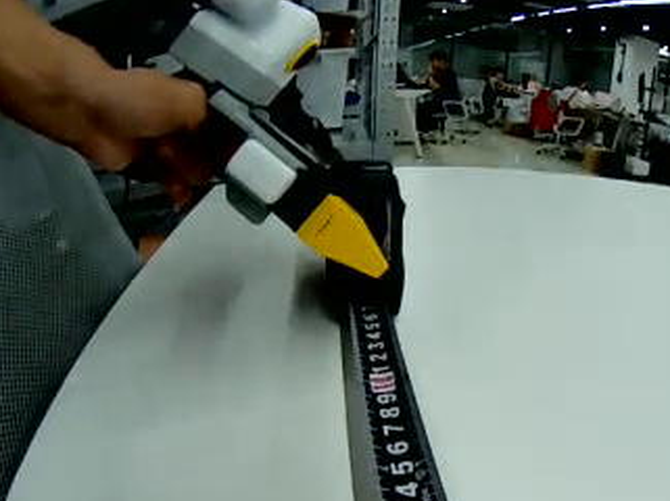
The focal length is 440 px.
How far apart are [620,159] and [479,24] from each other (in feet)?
10.347

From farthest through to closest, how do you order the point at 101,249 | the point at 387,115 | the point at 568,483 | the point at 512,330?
the point at 387,115 → the point at 101,249 → the point at 512,330 → the point at 568,483

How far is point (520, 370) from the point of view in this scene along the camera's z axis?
0.207 metres

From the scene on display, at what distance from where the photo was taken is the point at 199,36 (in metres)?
0.220

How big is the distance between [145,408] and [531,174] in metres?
0.605

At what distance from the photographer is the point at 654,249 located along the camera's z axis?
1.184ft

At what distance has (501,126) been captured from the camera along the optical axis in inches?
210.80

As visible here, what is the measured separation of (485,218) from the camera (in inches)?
17.00

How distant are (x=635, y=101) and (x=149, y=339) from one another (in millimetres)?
6188

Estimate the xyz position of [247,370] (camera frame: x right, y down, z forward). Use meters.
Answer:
(-0.048, 0.062, 0.229)

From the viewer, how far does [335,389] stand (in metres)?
0.208

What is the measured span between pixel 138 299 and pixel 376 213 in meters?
0.199

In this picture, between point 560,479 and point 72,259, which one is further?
point 72,259

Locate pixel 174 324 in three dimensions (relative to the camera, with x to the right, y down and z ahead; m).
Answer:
(-0.110, 0.044, 0.282)

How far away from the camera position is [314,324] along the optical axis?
0.266 meters

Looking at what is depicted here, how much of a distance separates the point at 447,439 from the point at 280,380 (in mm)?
91

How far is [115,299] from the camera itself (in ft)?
1.163

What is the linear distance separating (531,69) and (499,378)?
6.518 meters

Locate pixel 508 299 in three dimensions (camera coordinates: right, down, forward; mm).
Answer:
(115, 31, 277)

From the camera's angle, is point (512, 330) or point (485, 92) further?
point (485, 92)

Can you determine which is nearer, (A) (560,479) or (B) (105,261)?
(A) (560,479)

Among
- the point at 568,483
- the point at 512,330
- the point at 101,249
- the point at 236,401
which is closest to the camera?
the point at 568,483

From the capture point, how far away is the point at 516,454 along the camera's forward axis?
0.516 ft
